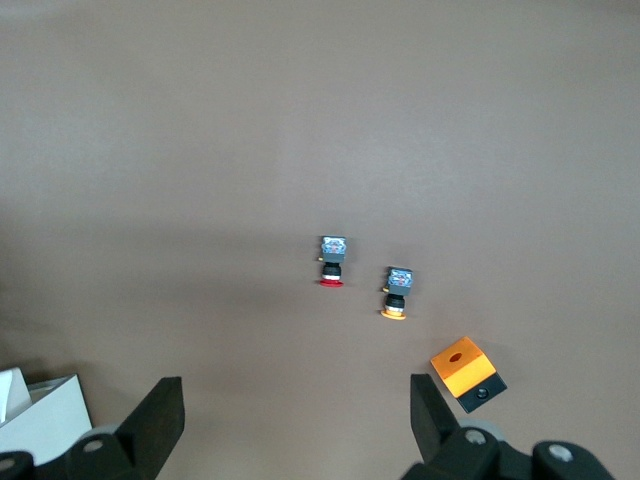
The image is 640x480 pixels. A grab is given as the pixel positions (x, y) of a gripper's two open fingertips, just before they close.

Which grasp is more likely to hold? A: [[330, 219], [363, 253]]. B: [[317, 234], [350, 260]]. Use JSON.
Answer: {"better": "B", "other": "slips"}

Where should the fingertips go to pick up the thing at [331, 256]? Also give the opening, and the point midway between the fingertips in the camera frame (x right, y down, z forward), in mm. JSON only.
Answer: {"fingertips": [[316, 259], [349, 261]], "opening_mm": 52, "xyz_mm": [17, 30, 608]}

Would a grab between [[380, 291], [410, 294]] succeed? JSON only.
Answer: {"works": true}

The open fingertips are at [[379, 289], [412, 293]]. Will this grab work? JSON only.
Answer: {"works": true}

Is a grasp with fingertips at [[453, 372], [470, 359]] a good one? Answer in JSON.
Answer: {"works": false, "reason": "too_narrow"}

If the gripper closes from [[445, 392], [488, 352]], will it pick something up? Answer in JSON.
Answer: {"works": true}

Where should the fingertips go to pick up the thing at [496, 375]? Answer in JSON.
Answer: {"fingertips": [[445, 393], [494, 359]]}

